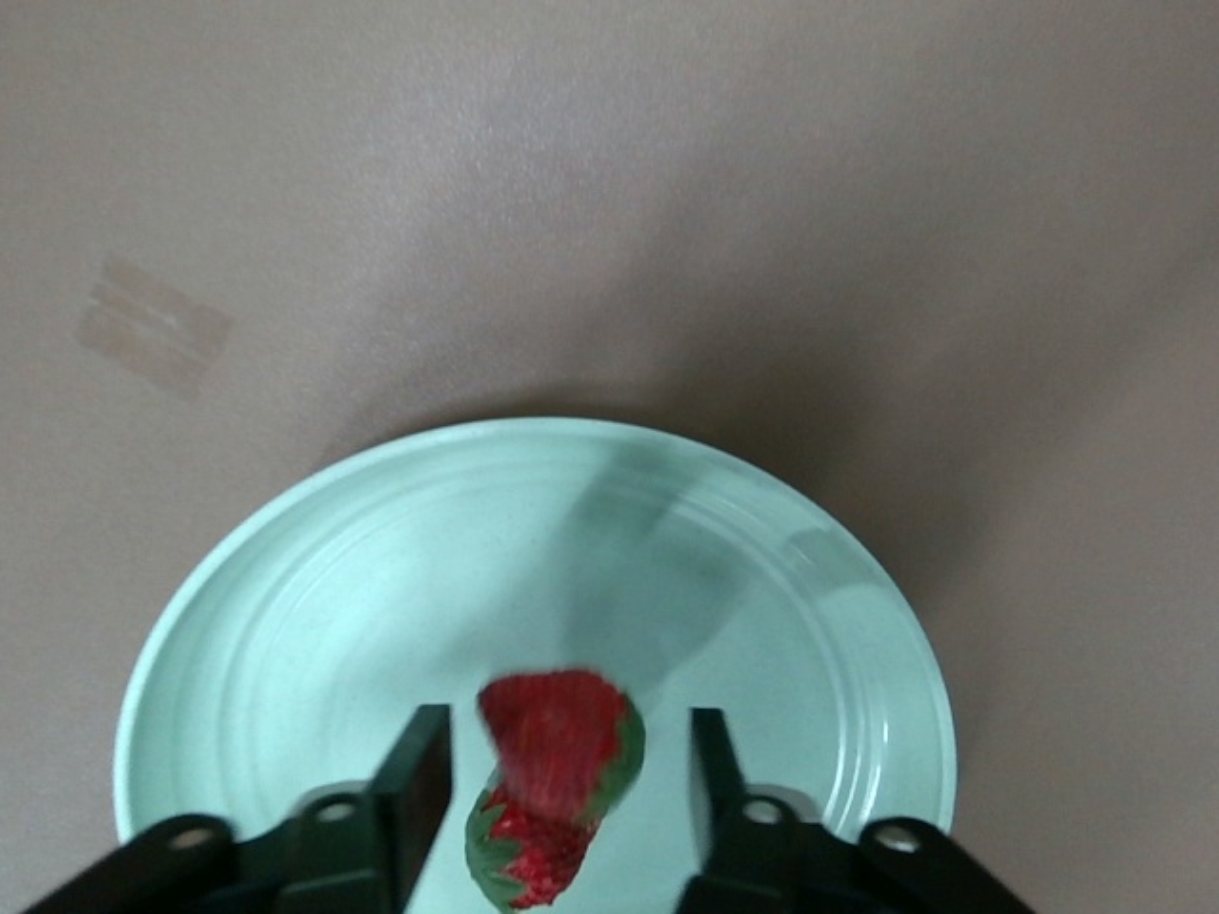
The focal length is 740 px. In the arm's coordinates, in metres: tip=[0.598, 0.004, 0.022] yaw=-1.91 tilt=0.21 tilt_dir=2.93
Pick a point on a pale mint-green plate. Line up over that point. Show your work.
Pale mint-green plate: at (286, 610)
Where the gripper would land: (569, 744)
Error right in the picture ≈ -0.067 m
Error up in the picture ≈ 0.025 m
Picture right, in the arm's axes = (cos(yaw), sin(yaw)) = (cos(-1.91), sin(-1.91)) = (-0.333, -0.943)
Picture up, in the arm's axes = (-sin(yaw), cos(yaw)) = (0.943, -0.333)
Move = error right × picture right + error up × picture up = -0.067 × (-0.333, -0.943) + 0.025 × (0.943, -0.333) = (0.046, 0.055) m
Target = tip + move = (0.598, 0.004) + (0.046, 0.055) = (0.644, 0.059) m
Distance to move = √(0.046² + 0.055²) = 0.072 m
Already lined up (within 0.02 m)? 0.072 ≥ 0.02, so no
